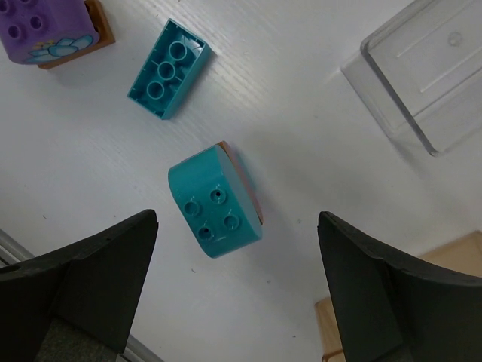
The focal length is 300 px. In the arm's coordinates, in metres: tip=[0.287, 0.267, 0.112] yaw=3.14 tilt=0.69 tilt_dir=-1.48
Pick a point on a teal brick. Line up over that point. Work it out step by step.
Teal brick: at (215, 204)
Going straight down, the gripper lands at: (238, 210)
Gap right in the picture ≈ -0.013 m
Gap up in the picture ≈ 0.004 m
Picture right, in the arm's axes = (cos(yaw), sin(yaw)) = (cos(3.14), sin(3.14)) = (-1.000, 0.002)
Picture up, in the arm's axes = (-sin(yaw), cos(yaw)) = (-0.002, -1.000)
Move = gap right × picture right + gap up × picture up = -0.013 × (-1.000, 0.002) + 0.004 × (-0.002, -1.000) = (0.013, -0.004) m
Target = tip + move = (0.287, 0.267) + (0.013, -0.004) = (0.300, 0.263) m
Length of the move = √(0.013² + (-0.004)²) = 0.014 m
Lined up to begin with (within 0.02 m)? 0.014 < 0.02, so yes
